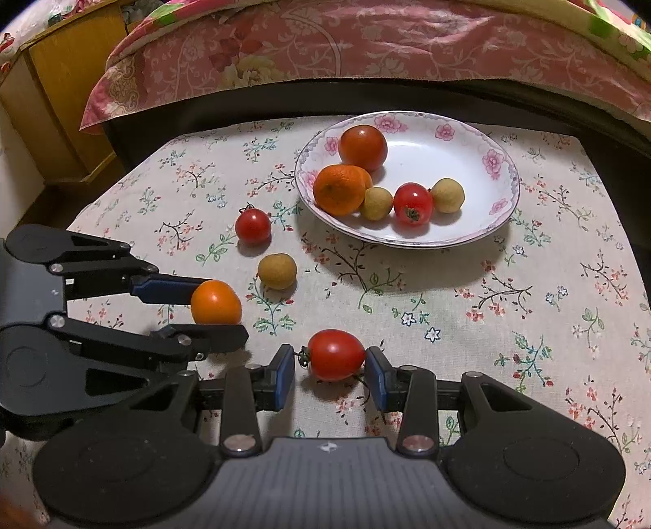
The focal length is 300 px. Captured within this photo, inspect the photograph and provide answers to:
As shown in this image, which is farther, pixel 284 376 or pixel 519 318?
pixel 519 318

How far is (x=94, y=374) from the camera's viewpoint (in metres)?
0.082

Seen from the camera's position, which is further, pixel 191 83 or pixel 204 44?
pixel 191 83

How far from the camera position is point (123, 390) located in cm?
8.7

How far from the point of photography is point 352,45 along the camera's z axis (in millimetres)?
253

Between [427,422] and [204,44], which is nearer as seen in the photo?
[427,422]

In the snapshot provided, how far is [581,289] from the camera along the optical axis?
167 mm

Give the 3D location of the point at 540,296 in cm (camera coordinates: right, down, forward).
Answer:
(14.3, 0.9, 17.2)

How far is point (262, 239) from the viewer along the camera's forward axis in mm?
222

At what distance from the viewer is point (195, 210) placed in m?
0.268

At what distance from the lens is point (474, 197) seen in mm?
216

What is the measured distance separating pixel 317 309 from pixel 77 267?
0.146 m

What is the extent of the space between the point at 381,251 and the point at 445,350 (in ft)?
0.269

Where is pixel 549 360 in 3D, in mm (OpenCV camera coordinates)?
(134, 48, 147)

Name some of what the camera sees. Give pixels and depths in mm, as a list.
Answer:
- tan round fruit (277,272): 191 mm
- plate (477,136): 228 mm
- big tomato (362,146): 225 mm

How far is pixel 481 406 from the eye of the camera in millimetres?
65

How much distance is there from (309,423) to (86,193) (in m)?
0.990

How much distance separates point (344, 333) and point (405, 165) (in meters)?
0.176
